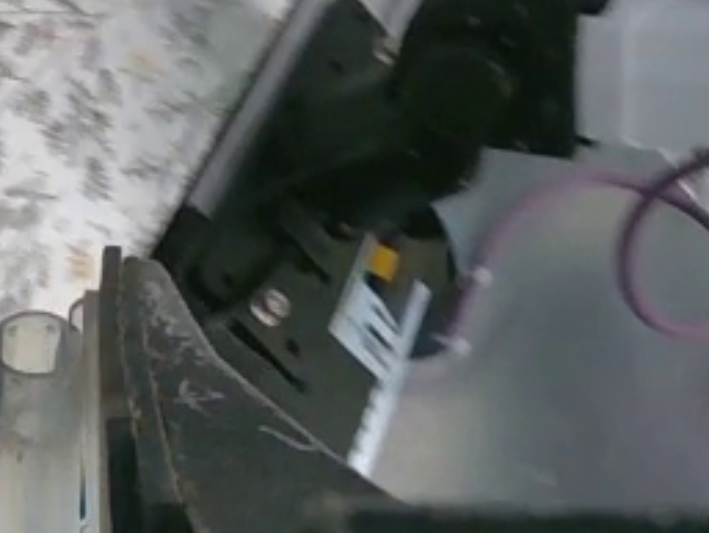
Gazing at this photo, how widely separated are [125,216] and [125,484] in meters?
0.38

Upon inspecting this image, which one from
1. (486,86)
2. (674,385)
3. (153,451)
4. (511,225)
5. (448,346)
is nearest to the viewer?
(153,451)

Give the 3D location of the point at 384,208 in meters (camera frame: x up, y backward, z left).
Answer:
(0.025, -0.509, -0.011)

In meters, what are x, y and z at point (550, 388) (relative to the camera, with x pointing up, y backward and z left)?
(-0.059, -0.637, -0.093)

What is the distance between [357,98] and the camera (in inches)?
19.69

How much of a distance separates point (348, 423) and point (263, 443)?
428mm

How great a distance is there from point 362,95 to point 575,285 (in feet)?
0.75

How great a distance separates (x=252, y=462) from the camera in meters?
0.09

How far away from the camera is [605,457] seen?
0.66 m

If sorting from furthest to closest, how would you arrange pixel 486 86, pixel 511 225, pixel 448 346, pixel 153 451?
pixel 511 225
pixel 448 346
pixel 486 86
pixel 153 451

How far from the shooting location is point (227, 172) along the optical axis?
502 millimetres

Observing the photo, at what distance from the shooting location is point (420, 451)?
0.55 metres

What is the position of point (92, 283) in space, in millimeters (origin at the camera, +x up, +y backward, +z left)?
(-7, -431, 96)

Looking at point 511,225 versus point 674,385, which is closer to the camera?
point 511,225

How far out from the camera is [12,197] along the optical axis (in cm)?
41.2

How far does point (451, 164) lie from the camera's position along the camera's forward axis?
0.47 metres

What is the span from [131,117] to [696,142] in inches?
8.05

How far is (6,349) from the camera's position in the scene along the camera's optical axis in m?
0.12

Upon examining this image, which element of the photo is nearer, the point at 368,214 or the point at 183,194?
the point at 183,194

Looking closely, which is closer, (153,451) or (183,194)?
(153,451)

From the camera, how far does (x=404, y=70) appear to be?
457 millimetres

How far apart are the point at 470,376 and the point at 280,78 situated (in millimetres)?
166

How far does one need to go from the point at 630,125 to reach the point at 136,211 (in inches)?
7.07
